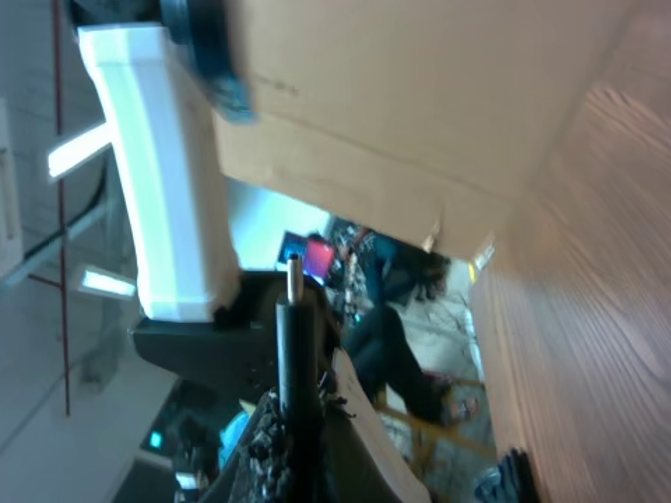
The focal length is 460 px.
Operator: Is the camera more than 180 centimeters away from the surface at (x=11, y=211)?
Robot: yes
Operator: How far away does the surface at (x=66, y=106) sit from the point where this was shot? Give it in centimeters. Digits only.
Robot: 334.1
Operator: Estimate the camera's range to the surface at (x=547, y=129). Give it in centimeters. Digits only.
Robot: 74.5
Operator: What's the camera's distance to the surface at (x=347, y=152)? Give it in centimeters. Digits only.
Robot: 83.8
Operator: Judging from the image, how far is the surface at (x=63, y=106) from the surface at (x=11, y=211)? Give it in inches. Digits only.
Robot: 35.0
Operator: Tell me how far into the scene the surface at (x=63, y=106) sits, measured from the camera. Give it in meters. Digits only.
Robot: 3.342
